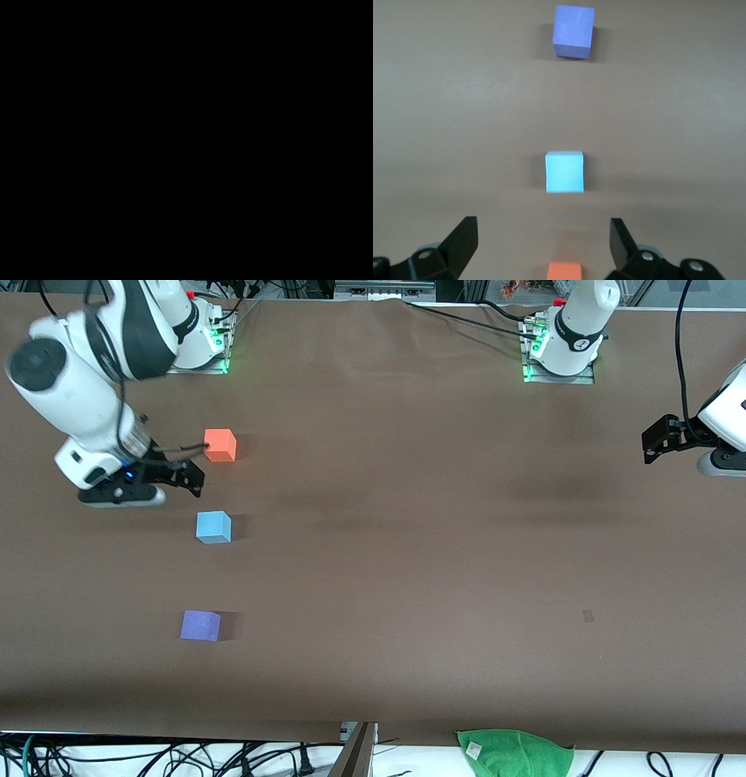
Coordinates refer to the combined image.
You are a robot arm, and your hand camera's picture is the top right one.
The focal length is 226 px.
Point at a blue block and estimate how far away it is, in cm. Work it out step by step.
Position in the image: (565, 171)
Endpoints: (545, 172), (583, 172)
Apparent span = 583 − 545 = 38 px
Real span ≈ 6.1 cm
Depth = focal length × real span / apparent span = 226 × 6.1 / 38 = 36.3 cm
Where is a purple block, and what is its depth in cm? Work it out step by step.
Position in the image: (574, 31)
Endpoints: (554, 30), (592, 33)
Apparent span = √((592 − 554)² + (33 − 30)²) = 38 px
Real span ≈ 6.0 cm
Depth = focal length × real span / apparent span = 226 × 6.0 / 38 = 35.7 cm
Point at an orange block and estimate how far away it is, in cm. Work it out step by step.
Position in the image: (565, 271)
Endpoints: (548, 270), (581, 270)
Apparent span = 581 − 548 = 33 px
Real span ≈ 6.3 cm
Depth = focal length × real span / apparent span = 226 × 6.3 / 33 = 43.1 cm
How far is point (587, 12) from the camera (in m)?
0.35
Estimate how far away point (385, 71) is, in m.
0.43
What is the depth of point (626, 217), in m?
0.42
